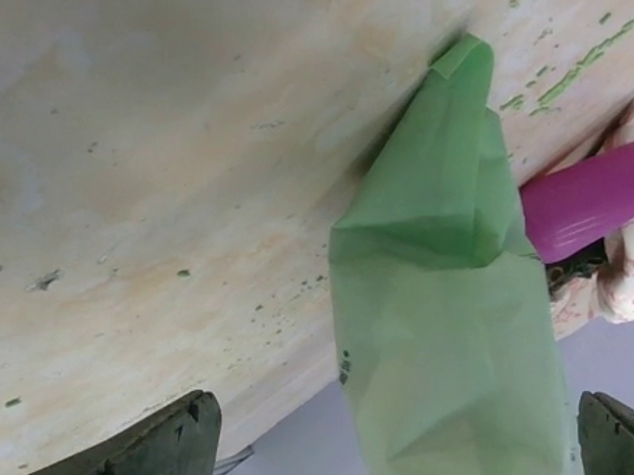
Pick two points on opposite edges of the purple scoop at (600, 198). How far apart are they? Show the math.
Actual size ≈ 5.4 cm
Edges: (581, 160), (616, 229)
Size in the image = √((616 − 581)² + (229 − 160)²) = 77 px
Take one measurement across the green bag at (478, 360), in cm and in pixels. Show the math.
Actual size ≈ 6.7 cm
Edges: (345, 389), (556, 344)
Size in the image = √((556 − 345)² + (389 − 344)²) = 216 px
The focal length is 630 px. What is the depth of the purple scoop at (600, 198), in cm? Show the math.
Depth = focal length × actual size ÷ size in the image = 630 × 5.4 ÷ 77 = 44.2 cm
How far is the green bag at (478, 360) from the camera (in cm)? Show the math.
Depth = focal length × actual size ÷ size in the image = 630 × 6.7 ÷ 216 = 19.5 cm
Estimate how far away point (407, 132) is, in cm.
18.7
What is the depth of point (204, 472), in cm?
13.8
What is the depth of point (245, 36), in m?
0.119
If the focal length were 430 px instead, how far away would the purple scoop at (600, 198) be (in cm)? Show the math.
Depth = focal length × actual size ÷ size in the image = 430 × 5.4 ÷ 77 = 30.2 cm
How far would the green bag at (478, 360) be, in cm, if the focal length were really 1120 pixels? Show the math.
Depth = focal length × actual size ÷ size in the image = 1120 × 6.7 ÷ 216 = 34.7 cm
